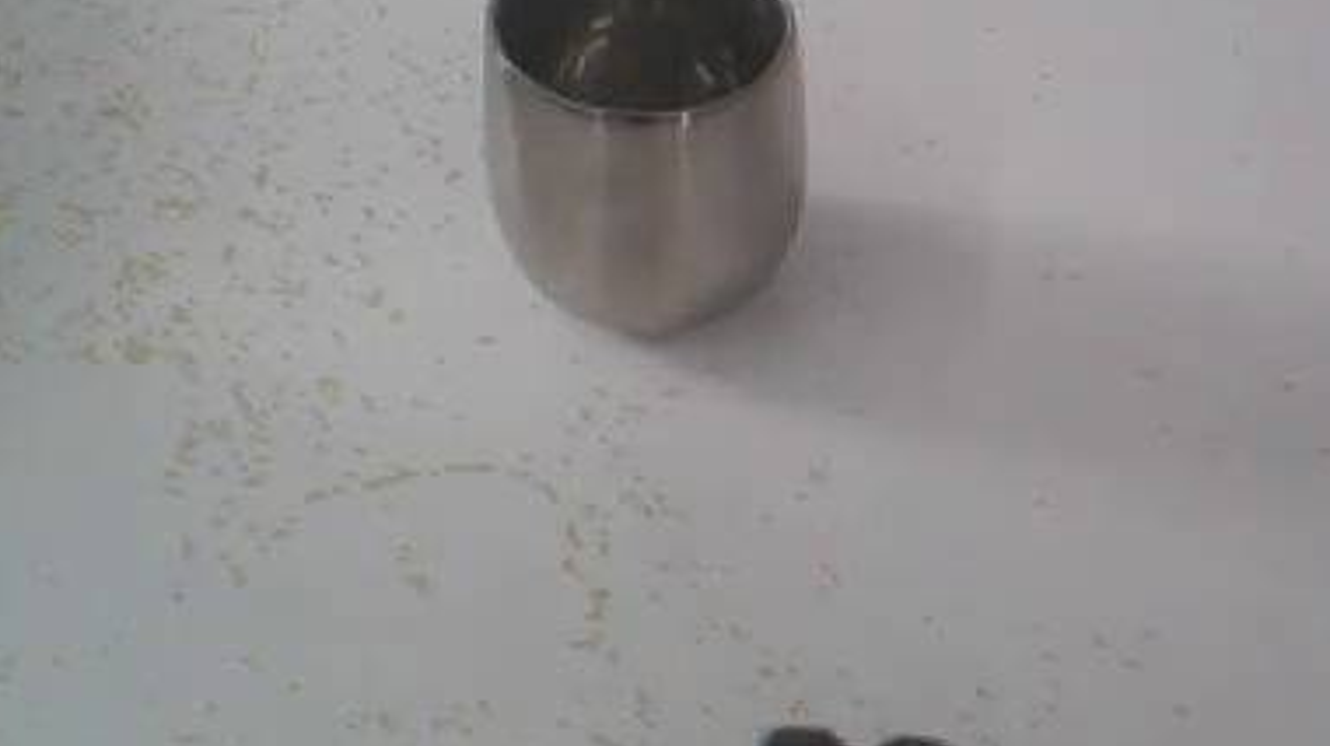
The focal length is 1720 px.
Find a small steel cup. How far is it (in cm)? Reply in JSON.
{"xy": [642, 64], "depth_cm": 41.8}
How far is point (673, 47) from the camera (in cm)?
41.5
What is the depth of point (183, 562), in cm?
37.3
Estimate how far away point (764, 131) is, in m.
0.38
